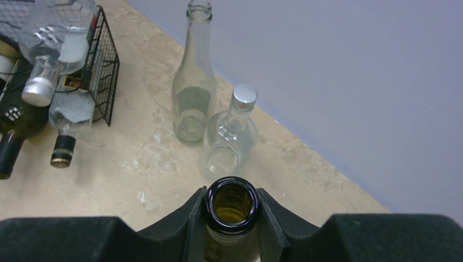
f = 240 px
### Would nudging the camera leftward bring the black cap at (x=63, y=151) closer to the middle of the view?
Yes.

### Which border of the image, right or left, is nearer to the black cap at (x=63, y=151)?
Left.

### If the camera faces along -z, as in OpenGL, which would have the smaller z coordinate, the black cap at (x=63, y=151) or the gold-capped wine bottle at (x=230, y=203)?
The black cap.

